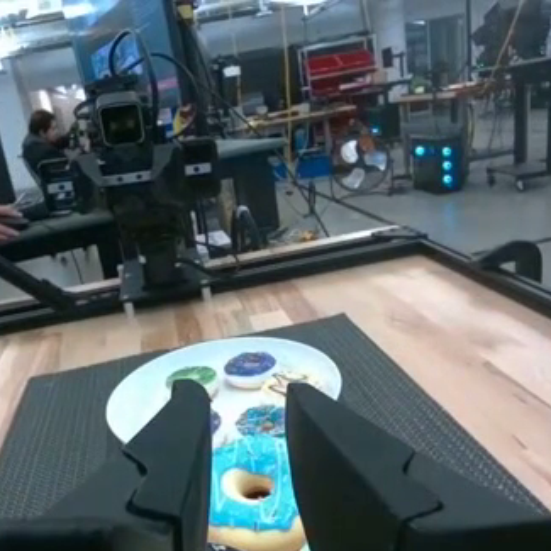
I want to know the distance between the gripper fingertips and the donut located at (x=255, y=524). Roughly is fine.
Answer:
approx 8 inches
